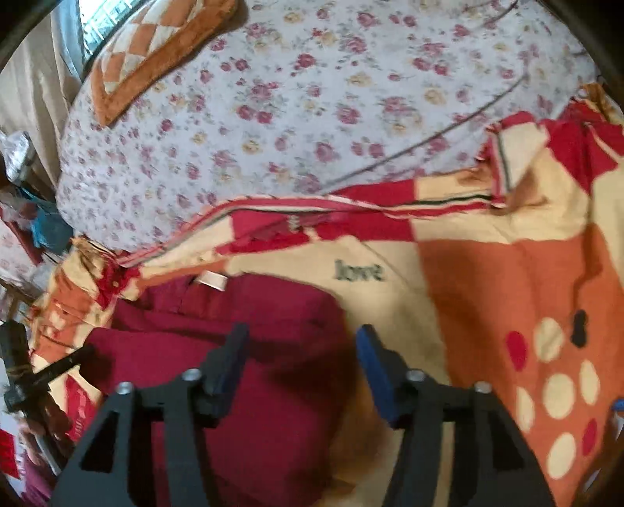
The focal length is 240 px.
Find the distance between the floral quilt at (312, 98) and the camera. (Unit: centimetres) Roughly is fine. roughly 26 centimetres
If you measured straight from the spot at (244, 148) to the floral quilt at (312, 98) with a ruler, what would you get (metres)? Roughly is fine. roughly 0.12 metres
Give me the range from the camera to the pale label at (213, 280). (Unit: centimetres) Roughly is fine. roughly 29 centimetres
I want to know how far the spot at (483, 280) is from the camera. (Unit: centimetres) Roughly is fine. roughly 17 centimetres
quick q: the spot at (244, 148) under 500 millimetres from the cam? yes
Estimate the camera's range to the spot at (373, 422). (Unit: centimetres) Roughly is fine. roughly 14 centimetres
